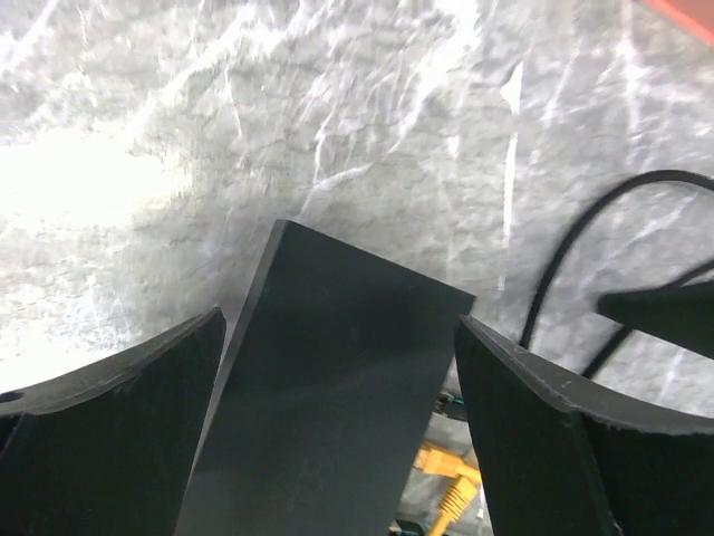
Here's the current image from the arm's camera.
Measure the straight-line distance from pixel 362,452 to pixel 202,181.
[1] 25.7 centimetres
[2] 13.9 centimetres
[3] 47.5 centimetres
2
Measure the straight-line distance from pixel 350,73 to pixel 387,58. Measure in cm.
2.0 centimetres
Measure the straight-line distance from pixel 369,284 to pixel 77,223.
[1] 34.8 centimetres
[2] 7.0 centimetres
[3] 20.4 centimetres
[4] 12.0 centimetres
4
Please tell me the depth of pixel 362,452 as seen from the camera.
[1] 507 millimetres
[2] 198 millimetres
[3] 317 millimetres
2
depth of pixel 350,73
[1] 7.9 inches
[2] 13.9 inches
1
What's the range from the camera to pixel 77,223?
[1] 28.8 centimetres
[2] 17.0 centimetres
2
